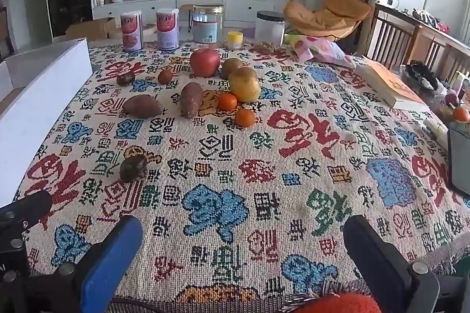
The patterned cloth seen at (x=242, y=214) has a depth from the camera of 0.259 meters.
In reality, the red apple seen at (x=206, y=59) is 0.063 meters wide.
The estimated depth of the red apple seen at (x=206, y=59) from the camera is 0.468 meters.
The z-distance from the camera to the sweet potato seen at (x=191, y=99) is 0.375 meters.
